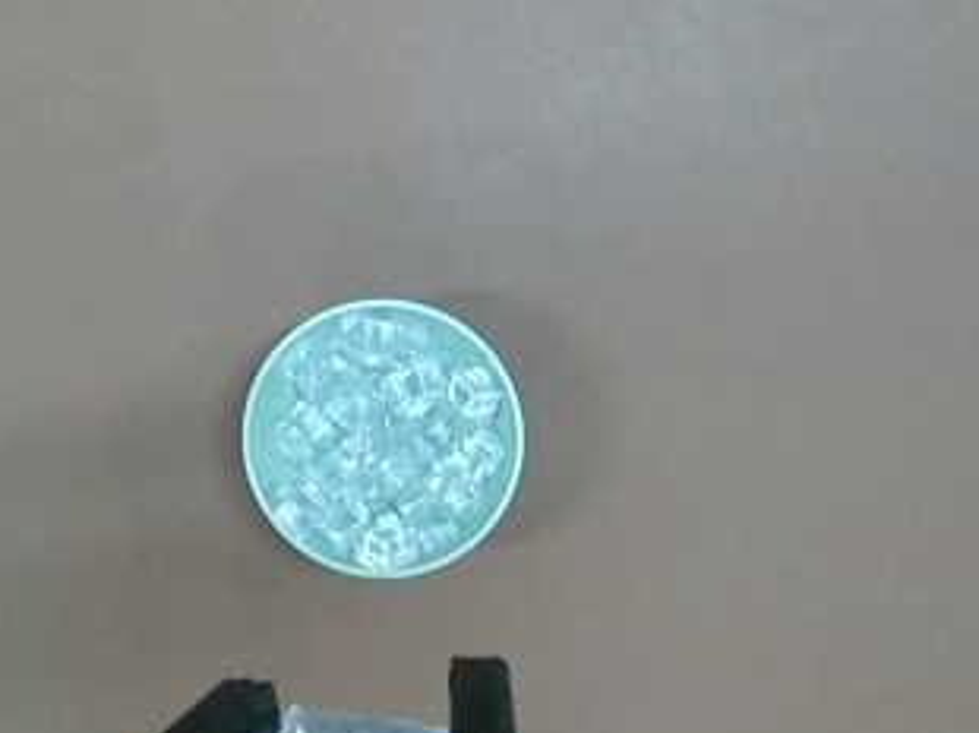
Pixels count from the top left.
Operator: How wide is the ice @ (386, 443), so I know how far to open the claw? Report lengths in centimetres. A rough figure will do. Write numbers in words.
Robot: eleven centimetres
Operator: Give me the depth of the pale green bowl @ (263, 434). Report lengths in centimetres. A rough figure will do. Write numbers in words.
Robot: sixty centimetres
